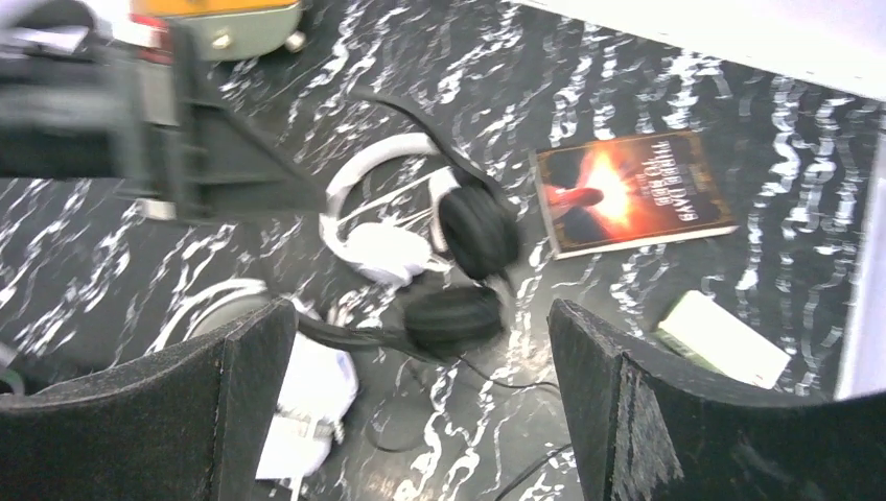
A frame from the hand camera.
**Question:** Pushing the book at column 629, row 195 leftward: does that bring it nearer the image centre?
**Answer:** yes

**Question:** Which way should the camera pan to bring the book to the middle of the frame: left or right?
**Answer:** right

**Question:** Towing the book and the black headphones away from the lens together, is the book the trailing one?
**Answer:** no

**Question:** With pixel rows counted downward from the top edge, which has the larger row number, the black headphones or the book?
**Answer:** the black headphones

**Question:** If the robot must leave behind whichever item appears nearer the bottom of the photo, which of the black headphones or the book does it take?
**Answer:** the book

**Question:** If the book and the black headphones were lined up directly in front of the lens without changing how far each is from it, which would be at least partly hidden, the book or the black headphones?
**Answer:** the book

